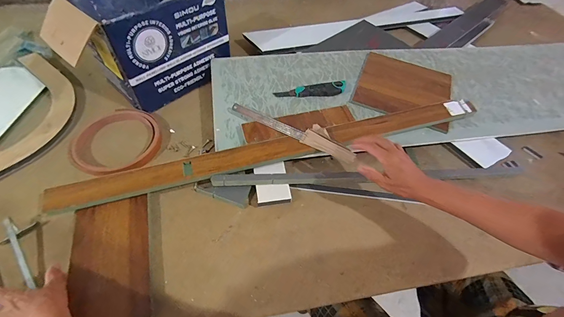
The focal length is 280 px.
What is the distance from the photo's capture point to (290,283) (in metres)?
0.485

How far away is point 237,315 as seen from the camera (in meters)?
0.458

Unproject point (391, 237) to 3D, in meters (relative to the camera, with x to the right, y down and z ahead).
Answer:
(0.216, 0.155, 0.546)

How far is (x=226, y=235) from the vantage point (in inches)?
20.94

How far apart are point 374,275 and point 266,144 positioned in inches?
12.92

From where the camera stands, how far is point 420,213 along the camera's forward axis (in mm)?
570

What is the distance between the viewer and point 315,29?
956mm

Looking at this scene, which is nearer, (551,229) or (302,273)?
(551,229)

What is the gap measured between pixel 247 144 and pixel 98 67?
563 mm

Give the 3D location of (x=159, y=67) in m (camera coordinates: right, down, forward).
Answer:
(-0.297, -0.221, 0.671)

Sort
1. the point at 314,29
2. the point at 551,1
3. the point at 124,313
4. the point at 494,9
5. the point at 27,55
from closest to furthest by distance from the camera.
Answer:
the point at 124,313 → the point at 27,55 → the point at 314,29 → the point at 494,9 → the point at 551,1

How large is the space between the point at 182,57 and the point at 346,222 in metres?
0.563

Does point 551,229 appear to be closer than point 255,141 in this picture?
Yes

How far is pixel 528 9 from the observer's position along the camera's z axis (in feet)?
3.691

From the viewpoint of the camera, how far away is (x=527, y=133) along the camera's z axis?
680mm

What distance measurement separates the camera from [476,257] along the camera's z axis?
517mm

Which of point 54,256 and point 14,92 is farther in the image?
point 14,92

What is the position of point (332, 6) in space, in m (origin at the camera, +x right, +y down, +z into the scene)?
(0.230, -0.691, 1.258)

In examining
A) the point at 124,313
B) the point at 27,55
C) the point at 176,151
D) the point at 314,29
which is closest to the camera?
the point at 124,313

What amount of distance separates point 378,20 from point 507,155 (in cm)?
65.9

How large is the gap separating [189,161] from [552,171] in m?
0.824

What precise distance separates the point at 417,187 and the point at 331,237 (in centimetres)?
18.4

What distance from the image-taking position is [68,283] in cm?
44.8
